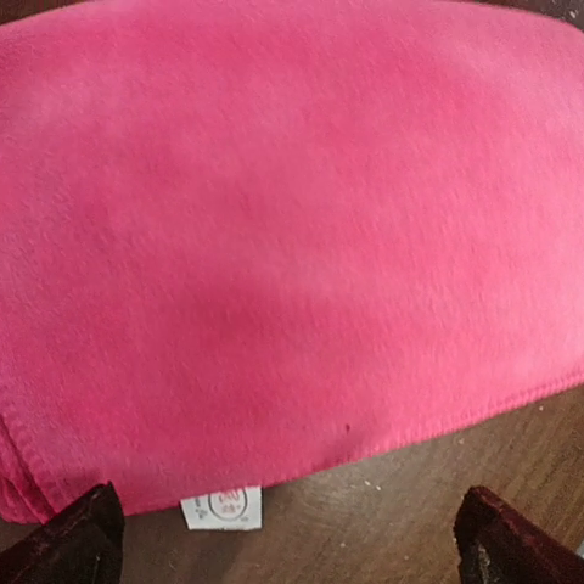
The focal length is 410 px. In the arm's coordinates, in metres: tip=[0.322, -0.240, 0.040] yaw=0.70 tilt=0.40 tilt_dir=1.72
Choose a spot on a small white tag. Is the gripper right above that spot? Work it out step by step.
Small white tag: pixel (230, 510)
Where the gripper would land: (272, 474)
Offset right in the picture ~ -0.013 m
Offset up in the picture ~ -0.017 m
Picture right, in the arm's axes = (cos(yaw), sin(yaw)) = (cos(0.70), sin(0.70)) = (0.765, 0.644)
Picture up, in the arm's axes = (-sin(yaw), cos(yaw)) = (-0.644, 0.765)
Move = offset right * picture right + offset up * picture up = -0.013 * (0.765, 0.644) + (-0.017) * (-0.644, 0.765) = (0.001, -0.021) m
Target = tip + move = (0.322, -0.240) + (0.001, -0.021) = (0.323, -0.261) m
Length of the move = sqrt(0.001**2 + (-0.021)**2) = 0.021 m
Lined up (within 0.02 m)? 0.021 >= 0.02, so no
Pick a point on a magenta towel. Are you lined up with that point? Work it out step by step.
Magenta towel: pixel (252, 242)
Where the gripper would land: (272, 474)
Offset right in the picture ~ -0.007 m
Offset up in the picture ~ 0.068 m
Picture right, in the arm's axes = (cos(yaw), sin(yaw)) = (cos(0.70), sin(0.70)) = (0.765, 0.644)
Picture up, in the arm's axes = (-sin(yaw), cos(yaw)) = (-0.644, 0.765)
Move = offset right * picture right + offset up * picture up = -0.007 * (0.765, 0.644) + 0.068 * (-0.644, 0.765) = (-0.049, 0.048) m
Target = tip + move = (0.322, -0.240) + (-0.049, 0.048) = (0.273, -0.192) m
Length of the move = sqrt((-0.049)**2 + 0.048**2) = 0.069 m
Lined up (within 0.02 m)? 0.069 >= 0.02, so no
